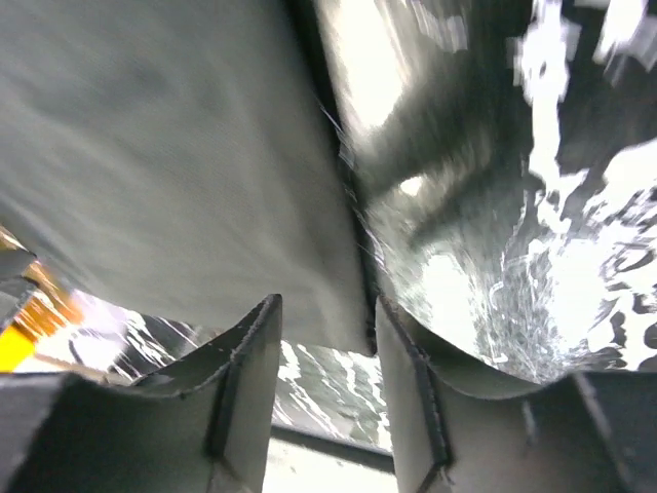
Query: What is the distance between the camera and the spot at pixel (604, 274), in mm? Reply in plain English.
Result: From the lens, the spot at pixel (604, 274) is about 126 millimetres away.
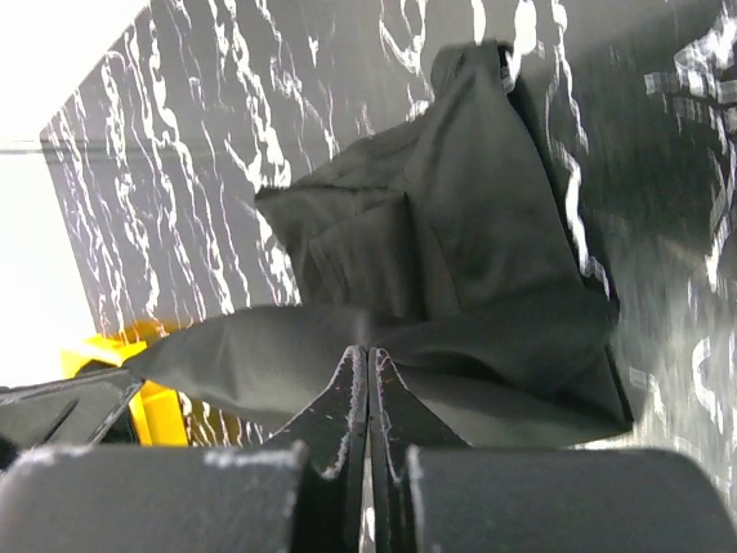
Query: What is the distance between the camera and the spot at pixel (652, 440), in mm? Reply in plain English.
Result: From the lens, the spot at pixel (652, 440) is about 263 millimetres away.
